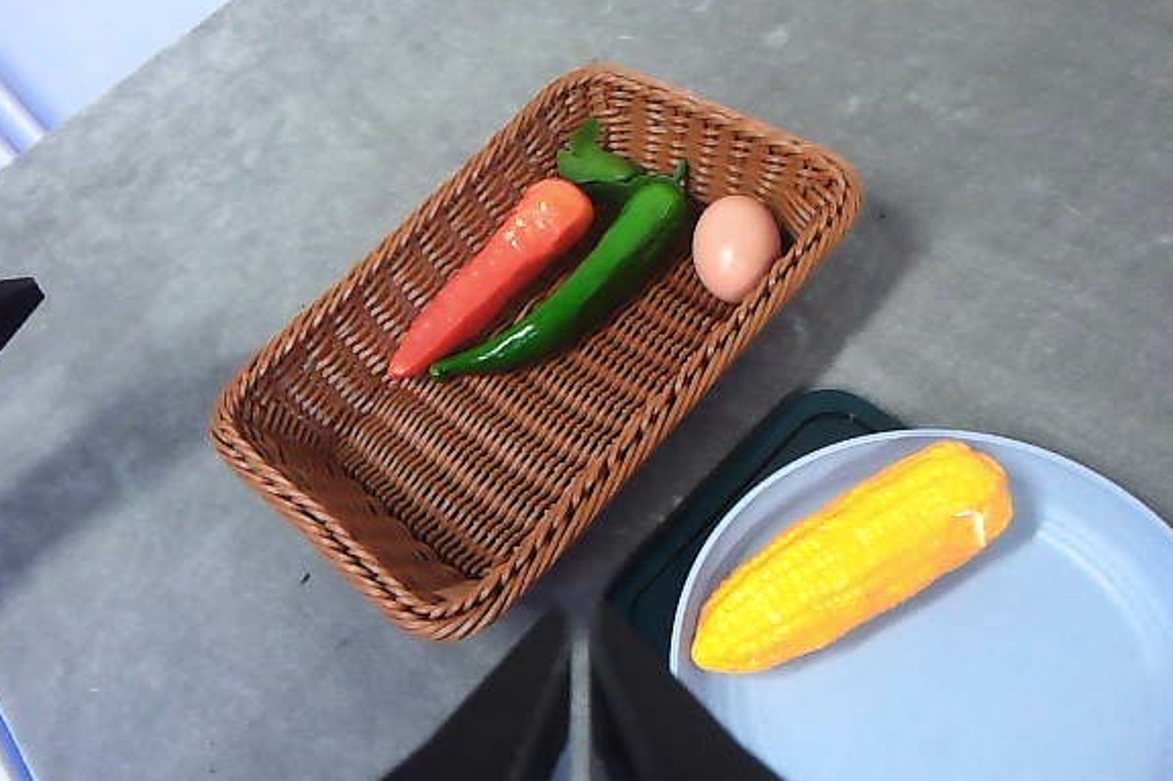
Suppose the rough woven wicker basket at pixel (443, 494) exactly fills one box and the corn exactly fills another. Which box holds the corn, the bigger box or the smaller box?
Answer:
the smaller box
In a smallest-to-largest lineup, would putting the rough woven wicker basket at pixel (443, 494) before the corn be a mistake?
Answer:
yes
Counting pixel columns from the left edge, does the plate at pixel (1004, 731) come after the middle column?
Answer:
yes
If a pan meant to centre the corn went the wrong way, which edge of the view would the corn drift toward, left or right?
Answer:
right
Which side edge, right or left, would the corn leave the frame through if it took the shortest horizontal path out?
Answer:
right
